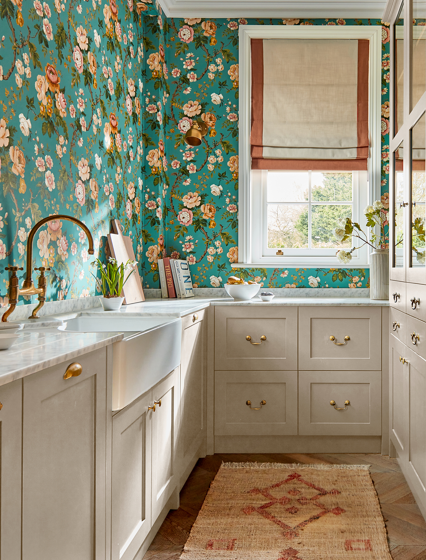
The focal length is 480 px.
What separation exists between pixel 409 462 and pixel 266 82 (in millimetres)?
2427

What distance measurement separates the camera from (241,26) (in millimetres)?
3135

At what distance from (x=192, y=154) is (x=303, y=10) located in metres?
1.17

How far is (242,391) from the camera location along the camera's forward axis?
264cm

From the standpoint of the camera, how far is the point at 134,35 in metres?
2.89

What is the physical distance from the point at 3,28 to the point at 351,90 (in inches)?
90.6

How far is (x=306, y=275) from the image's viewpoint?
10.3 feet

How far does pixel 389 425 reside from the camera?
255cm

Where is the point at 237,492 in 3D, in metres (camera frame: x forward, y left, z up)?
(2.17, -0.11, -0.96)

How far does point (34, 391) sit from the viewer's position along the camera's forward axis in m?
0.88

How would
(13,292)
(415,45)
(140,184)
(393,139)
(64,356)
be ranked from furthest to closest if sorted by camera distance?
(140,184) → (393,139) → (415,45) → (13,292) → (64,356)

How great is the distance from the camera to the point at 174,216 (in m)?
3.20

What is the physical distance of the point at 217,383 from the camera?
104 inches

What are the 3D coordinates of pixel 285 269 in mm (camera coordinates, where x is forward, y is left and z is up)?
(3148, -481, 73)

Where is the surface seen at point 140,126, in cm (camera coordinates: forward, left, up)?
(300, 46, 97)

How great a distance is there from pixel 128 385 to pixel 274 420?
1498 millimetres

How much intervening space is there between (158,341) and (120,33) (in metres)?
1.93

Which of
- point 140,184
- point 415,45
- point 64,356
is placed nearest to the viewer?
point 64,356

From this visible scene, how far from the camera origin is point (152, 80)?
3.08m

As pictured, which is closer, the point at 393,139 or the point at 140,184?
the point at 393,139

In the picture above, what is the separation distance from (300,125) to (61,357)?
2.63 metres

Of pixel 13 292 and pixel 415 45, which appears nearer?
pixel 13 292
